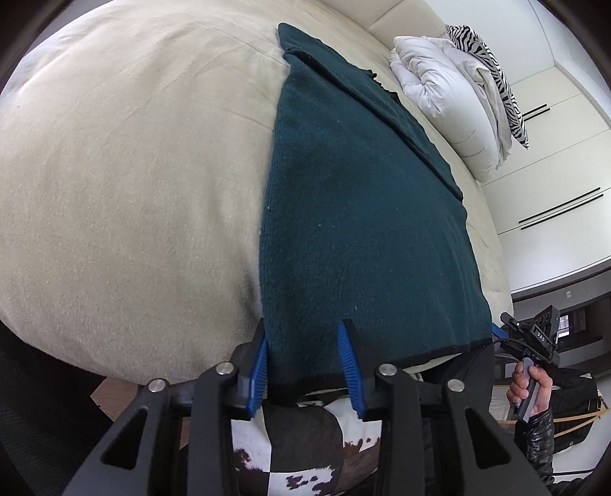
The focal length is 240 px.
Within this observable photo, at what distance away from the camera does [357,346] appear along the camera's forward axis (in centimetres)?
8.9

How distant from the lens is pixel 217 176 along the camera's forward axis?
121 millimetres

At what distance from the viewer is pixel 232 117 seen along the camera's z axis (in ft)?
0.45

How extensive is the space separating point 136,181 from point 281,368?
0.12 meters

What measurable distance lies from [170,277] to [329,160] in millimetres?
150

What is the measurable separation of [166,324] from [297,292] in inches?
2.78

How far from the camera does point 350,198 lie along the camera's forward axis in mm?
186

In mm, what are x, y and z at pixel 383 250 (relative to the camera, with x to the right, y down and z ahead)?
(65, -9, 191)

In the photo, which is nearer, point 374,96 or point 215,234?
point 215,234

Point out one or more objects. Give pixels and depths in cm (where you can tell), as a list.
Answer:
- white duvet (446, 87): 49.7 cm
- cowhide rug (305, 438)
- beige bed (133, 171): 9.0 cm
- dark green sweater (362, 229): 18.4 cm
- zebra pillow (492, 57)

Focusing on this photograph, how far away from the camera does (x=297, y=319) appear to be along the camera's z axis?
121 millimetres

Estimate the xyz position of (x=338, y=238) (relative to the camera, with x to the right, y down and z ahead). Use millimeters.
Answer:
(23, -16, 163)

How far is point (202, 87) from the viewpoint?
128mm

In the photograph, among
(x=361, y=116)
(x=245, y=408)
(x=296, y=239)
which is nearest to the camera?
(x=245, y=408)

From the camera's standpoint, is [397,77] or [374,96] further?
[397,77]

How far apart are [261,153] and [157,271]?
0.332 ft

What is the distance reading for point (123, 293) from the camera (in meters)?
0.08

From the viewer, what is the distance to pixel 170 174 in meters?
0.10
